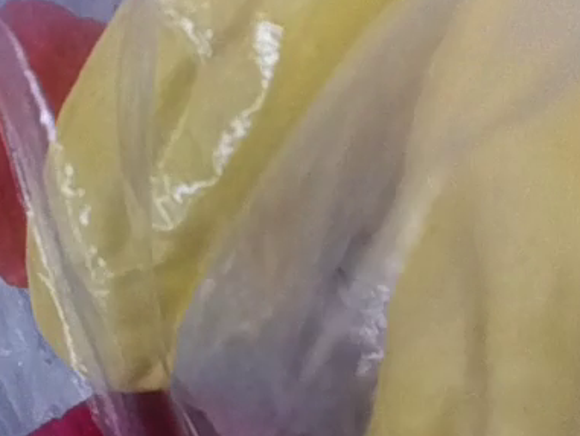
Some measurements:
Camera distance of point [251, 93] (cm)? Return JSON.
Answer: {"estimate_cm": 9.3}
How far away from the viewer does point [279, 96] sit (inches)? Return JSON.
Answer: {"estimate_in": 3.6}
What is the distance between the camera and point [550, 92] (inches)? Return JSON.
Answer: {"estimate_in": 3.0}
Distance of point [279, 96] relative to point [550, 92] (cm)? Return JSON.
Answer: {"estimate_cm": 4.7}
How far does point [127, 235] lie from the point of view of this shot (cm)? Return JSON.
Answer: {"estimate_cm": 9.9}
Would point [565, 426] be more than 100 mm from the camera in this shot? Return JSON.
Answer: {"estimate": false}
